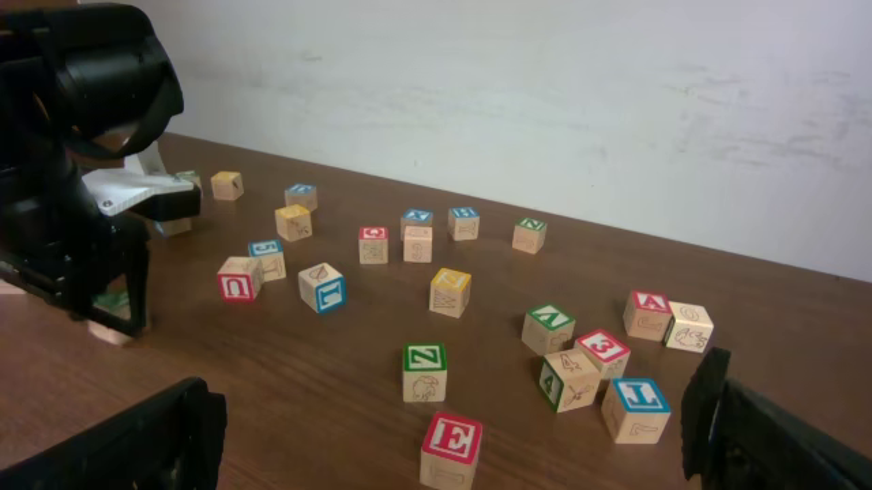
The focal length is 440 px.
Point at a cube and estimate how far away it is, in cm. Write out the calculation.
Pixel: (636, 413)
Opposite edges: (602, 411), (669, 411)
Size in pixels = 669 - 602 = 67 px
Physical size ~ 4.2 cm
Depth = focal length * physical size / size in pixels = 440 * 4.2 / 67 = 27.6 cm
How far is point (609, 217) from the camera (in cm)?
60.0
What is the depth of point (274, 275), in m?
0.45
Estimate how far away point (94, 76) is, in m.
0.24
